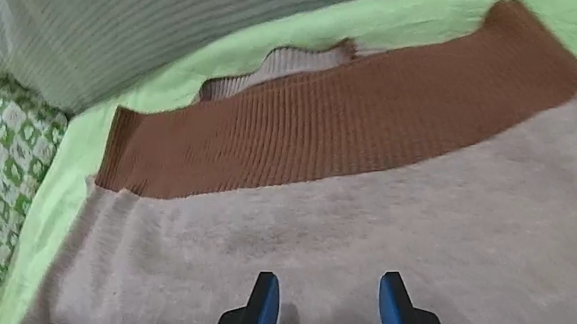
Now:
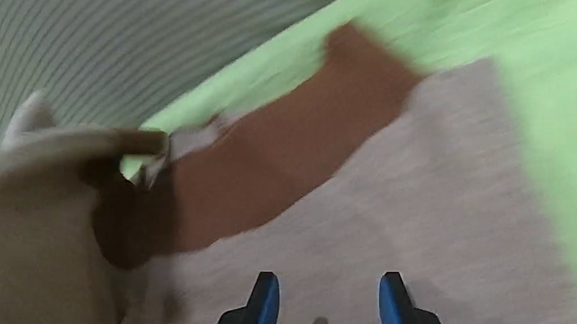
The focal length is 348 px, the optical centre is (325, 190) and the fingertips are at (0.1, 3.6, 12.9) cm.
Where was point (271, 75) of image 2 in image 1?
[416, 22]
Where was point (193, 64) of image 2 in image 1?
out of view
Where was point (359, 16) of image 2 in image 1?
out of view
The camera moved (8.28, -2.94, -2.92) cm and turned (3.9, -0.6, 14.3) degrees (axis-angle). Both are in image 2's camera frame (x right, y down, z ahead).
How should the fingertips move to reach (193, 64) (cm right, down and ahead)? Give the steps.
Match in image 1: out of view, so can't triangulate
Depth ≈ 28.9 cm
Right of the camera ≈ -12.2 cm
Down from the camera ≈ -11.5 cm
From the fingertips = (right, down, depth) − fingertips = (-12.2, -11.5, 28.9) − (0.1, 3.6, 12.9) = (-12.3, -15.1, 16.0) cm
Between the fingers? no
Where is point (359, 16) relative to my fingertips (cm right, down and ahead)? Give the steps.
Match in image 1: out of view, so can't triangulate
Depth ≈ 22.1 cm
Right of the camera ≈ 2.4 cm
Down from the camera ≈ -12.1 cm
From the fingertips = (right, down, depth) − fingertips = (2.4, -12.1, 22.1) − (0.1, 3.6, 12.9) = (2.3, -15.7, 9.2) cm
Between the fingers? no
